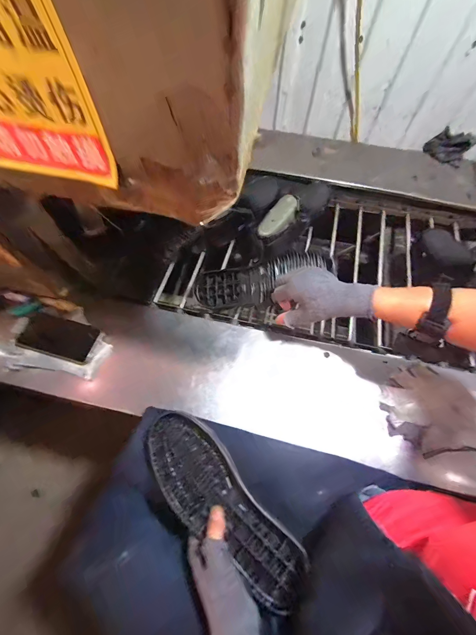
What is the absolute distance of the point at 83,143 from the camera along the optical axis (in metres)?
0.251

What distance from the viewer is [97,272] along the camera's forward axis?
60.6 cm

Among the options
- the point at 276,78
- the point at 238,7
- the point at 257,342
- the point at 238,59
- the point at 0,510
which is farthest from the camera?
the point at 0,510

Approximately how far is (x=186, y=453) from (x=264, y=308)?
0.323m

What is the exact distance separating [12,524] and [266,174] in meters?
1.573

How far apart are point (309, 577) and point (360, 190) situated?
86.0 centimetres

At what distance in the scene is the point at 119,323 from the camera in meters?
0.616

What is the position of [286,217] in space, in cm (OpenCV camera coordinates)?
(11.1, -22.8, 62.9)

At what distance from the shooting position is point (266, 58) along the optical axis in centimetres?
75.3

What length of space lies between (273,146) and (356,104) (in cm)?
25.7

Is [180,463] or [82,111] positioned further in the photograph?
[180,463]

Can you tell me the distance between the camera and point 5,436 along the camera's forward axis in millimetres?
1117

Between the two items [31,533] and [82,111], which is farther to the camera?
[31,533]

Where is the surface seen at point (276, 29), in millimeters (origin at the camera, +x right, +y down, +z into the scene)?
(98, -730, 696)

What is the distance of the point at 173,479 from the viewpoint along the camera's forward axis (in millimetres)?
420

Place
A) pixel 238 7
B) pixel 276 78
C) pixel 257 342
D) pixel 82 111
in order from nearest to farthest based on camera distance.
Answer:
pixel 238 7
pixel 82 111
pixel 257 342
pixel 276 78

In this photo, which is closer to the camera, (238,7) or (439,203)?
(238,7)

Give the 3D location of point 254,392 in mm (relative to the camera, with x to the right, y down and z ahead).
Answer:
(33, 149, 546)

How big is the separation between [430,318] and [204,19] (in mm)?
401

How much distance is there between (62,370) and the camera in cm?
53.6

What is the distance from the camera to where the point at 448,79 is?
72.3 cm

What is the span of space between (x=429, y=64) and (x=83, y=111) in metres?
0.930

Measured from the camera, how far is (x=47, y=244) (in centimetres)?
50.9
